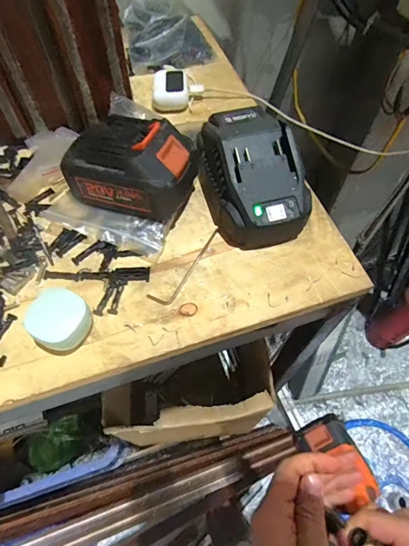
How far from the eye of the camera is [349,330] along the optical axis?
1503mm

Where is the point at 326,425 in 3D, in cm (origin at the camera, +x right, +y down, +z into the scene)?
(17.1, 21.4, 49.8)

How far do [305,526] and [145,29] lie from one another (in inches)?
22.50

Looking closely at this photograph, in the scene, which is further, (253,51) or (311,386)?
(311,386)

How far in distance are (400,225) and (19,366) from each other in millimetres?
1269

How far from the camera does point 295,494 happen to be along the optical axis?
0.28 meters

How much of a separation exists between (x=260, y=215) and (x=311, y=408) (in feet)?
4.04

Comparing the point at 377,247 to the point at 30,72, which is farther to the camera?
the point at 377,247

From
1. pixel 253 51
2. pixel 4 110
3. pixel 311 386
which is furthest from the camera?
pixel 311 386

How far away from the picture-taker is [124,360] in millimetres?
285

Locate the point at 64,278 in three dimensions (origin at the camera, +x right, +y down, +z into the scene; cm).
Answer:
(-12.6, 0.5, 32.0)

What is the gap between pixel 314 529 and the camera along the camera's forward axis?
0.27 metres

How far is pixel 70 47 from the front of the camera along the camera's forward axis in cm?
32.5

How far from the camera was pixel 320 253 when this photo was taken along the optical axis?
0.33 metres

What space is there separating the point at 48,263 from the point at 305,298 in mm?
235

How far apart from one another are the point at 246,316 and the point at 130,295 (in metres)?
0.10

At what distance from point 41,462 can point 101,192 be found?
0.64 metres

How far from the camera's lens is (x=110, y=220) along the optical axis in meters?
0.35

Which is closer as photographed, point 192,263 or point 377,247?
point 192,263

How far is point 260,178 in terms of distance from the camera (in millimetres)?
313

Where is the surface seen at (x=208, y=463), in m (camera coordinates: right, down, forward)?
(0.012, 0.594, 1.108)

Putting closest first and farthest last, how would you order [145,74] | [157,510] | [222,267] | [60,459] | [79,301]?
1. [79,301]
2. [222,267]
3. [145,74]
4. [60,459]
5. [157,510]

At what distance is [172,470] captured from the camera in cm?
107.1
